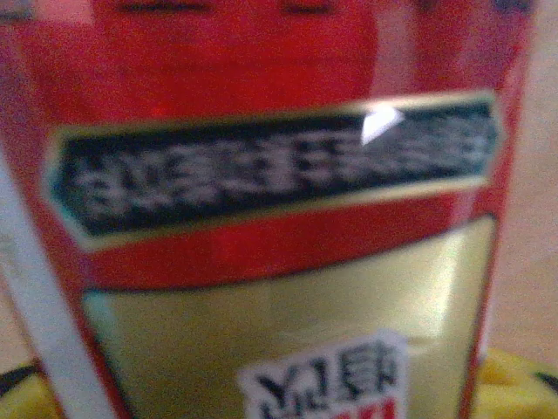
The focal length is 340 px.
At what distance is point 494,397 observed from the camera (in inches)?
2.23

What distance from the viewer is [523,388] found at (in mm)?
59

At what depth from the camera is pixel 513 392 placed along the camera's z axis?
0.058 meters
